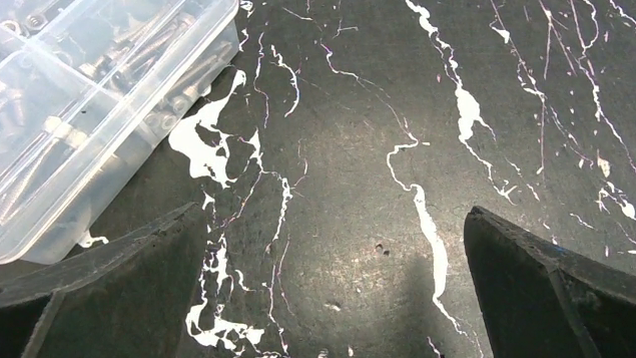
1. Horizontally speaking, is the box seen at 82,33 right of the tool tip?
Nope.
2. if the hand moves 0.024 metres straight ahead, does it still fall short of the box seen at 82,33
Yep.
